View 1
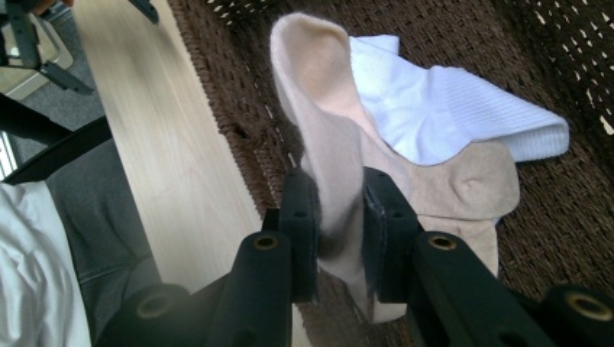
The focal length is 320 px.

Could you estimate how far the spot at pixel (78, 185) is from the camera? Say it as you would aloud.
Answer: four hundred twenty-seven millimetres
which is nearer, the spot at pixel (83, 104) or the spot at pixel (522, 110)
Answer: the spot at pixel (522, 110)
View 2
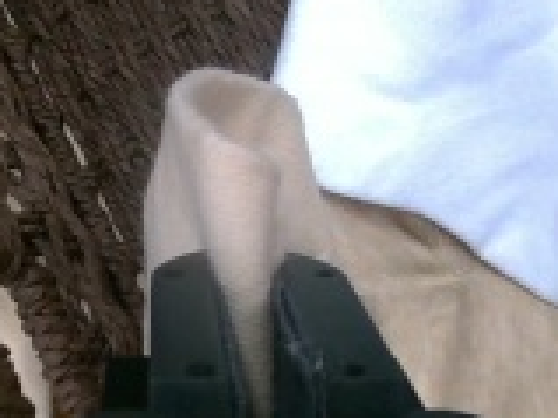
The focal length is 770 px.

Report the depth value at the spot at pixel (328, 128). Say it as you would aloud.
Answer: two hundred seven millimetres
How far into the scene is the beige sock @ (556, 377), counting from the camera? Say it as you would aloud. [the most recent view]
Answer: one hundred eighty-eight millimetres
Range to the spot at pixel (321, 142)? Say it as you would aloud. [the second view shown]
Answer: two hundred six millimetres
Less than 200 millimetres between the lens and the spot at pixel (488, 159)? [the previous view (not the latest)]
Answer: nope
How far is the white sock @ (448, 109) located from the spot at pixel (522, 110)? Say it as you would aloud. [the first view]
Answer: fifty-two millimetres
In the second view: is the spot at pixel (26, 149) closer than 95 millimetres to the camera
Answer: nope
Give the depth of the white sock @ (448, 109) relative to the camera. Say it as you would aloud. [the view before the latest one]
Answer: two hundred sixty-one millimetres
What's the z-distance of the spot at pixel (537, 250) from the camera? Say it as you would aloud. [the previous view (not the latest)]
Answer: two hundred forty-eight millimetres
